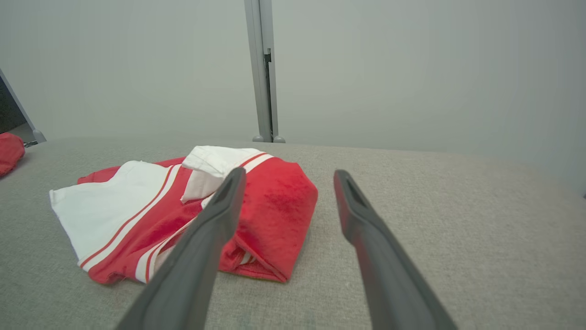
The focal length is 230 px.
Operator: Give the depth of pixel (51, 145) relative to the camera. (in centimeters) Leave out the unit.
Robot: 46.8
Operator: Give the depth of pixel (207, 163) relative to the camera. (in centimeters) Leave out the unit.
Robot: 20.9
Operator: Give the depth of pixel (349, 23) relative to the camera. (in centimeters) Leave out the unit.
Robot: 53.1
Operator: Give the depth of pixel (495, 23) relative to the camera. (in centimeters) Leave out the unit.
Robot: 46.7
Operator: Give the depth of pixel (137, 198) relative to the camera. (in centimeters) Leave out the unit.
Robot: 25.6
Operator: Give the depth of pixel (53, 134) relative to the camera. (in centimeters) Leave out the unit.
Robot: 89.1
